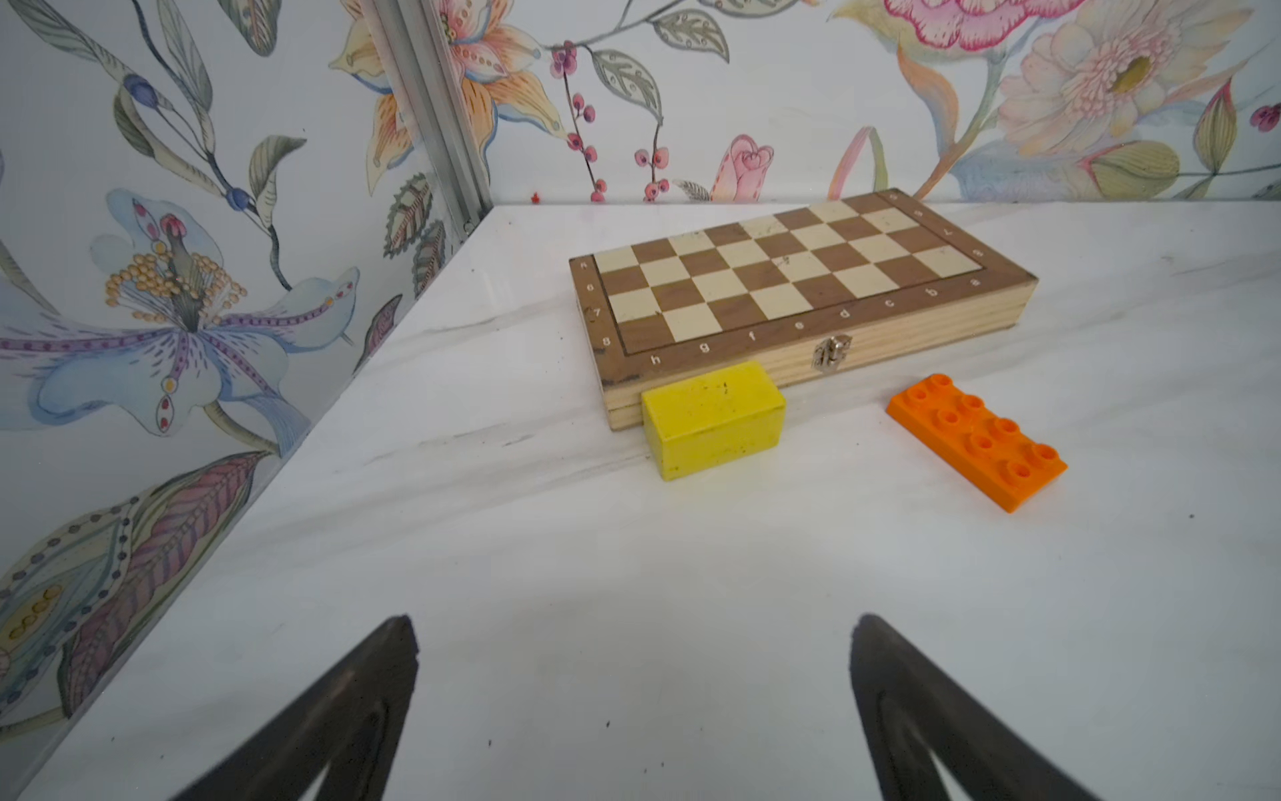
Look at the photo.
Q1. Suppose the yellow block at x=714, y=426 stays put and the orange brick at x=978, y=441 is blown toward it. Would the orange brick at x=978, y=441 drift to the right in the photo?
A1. no

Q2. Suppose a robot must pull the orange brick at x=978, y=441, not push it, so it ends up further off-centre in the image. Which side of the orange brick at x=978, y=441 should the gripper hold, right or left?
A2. right

